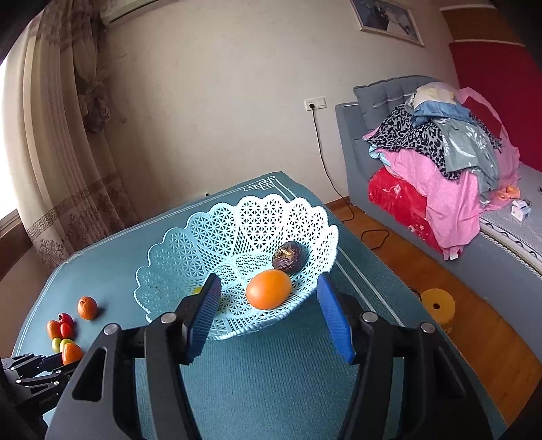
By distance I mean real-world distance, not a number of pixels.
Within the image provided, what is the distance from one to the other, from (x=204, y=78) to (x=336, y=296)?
154.1cm

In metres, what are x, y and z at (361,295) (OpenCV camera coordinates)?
(0.091, 0.070, 0.180)

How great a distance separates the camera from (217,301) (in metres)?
0.107

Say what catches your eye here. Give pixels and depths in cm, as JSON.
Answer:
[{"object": "basket", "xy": [189, 250], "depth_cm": 26.8}]

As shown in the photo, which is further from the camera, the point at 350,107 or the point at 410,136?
the point at 350,107

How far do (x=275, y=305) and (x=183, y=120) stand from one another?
1433mm

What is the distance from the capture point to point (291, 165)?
60.54 inches

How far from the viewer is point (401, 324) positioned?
13.9 centimetres

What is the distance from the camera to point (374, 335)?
6.2 cm

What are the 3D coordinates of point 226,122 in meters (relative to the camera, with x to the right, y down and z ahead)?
(-0.291, -0.704, 1.303)

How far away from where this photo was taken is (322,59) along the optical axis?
121.7 centimetres

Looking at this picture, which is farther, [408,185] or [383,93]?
[383,93]

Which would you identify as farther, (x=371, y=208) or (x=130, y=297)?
(x=371, y=208)

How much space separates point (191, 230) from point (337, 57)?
1787 mm

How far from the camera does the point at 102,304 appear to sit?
0.806ft

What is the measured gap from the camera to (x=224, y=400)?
119 millimetres

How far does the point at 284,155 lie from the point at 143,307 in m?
1.483

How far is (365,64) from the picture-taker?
128.2cm
